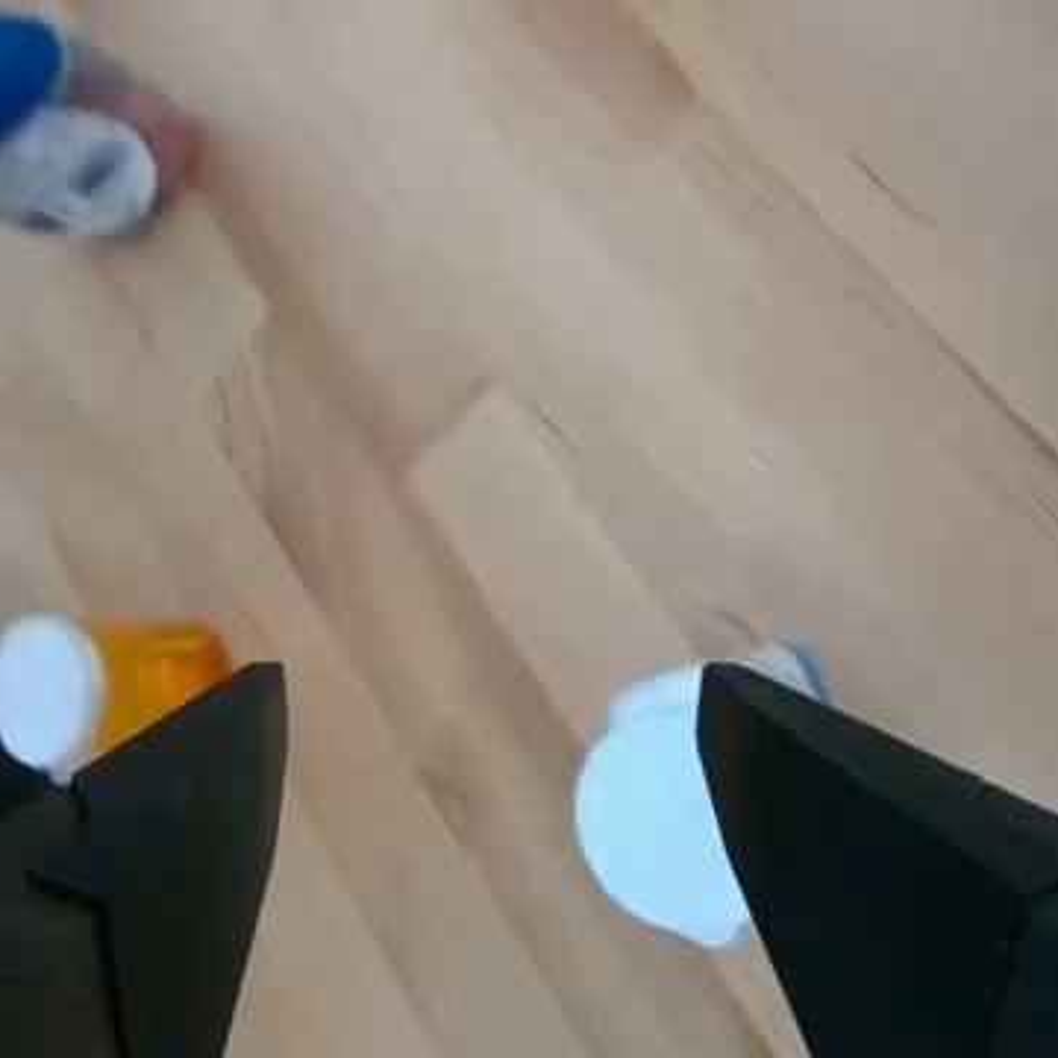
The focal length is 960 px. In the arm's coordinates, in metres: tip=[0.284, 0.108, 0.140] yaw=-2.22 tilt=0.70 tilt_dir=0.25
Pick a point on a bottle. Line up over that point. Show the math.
Bottle: pixel (89, 677)
Spot straight below the gripper: (791, 638)
Error right in the picture ≈ -0.182 m
Error up in the picture ≈ -0.015 m
Picture right, in the arm's axes = (cos(yaw), sin(yaw)) = (cos(-2.22), sin(-2.22)) = (-0.605, -0.797)
Picture up, in the arm's axes = (-sin(yaw), cos(yaw)) = (0.797, -0.605)
Move = error right × picture right + error up × picture up = -0.182 × (-0.605, -0.797) + (-0.015) × (0.797, -0.605) = (0.098, 0.154) m
New position = tip + move = (0.284, 0.108) + (0.098, 0.154) = (0.382, 0.262) m
Length of the move = √(0.098² + 0.154²) = 0.183 m
Already lined up (within 0.02 m)? 0.183 ≥ 0.02, so no
